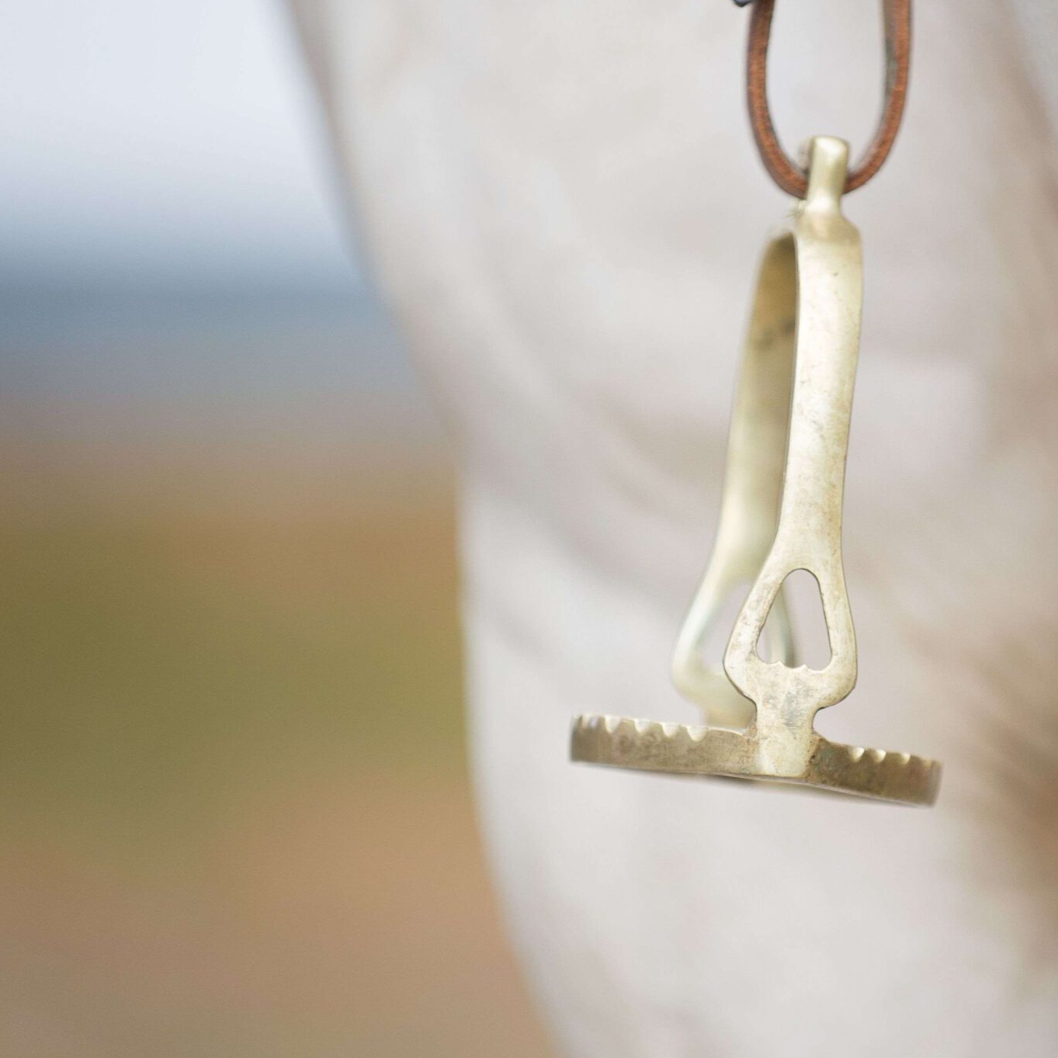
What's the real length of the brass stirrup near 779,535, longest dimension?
16.0 centimeters
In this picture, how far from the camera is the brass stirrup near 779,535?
63.9 centimeters
